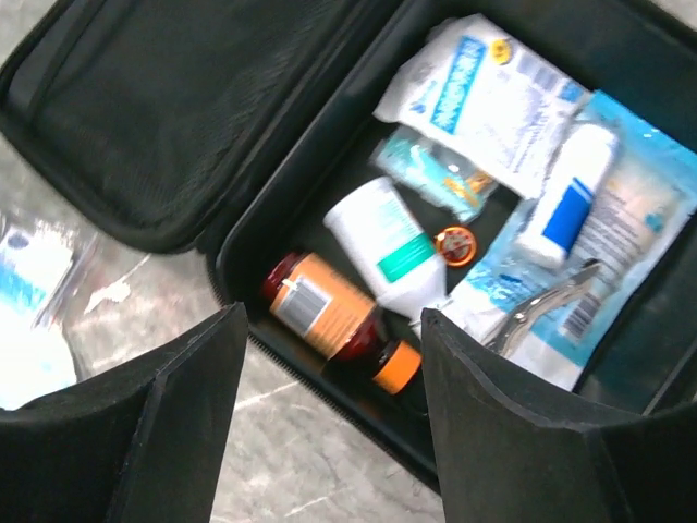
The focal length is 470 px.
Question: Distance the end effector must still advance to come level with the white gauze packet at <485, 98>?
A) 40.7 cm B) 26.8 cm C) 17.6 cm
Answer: C

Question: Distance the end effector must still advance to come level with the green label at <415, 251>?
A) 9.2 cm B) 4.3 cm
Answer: A

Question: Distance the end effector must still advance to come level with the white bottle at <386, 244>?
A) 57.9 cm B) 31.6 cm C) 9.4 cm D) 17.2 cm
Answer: C

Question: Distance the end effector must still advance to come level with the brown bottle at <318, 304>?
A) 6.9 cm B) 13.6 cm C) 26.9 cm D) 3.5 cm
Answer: A

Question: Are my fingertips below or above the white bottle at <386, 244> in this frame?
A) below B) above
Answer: A

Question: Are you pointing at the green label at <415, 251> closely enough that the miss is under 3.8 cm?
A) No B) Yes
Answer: A

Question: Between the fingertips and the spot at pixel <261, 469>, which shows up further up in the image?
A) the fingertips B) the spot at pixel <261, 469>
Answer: A

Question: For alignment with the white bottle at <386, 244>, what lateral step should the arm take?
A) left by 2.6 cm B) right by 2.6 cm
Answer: B

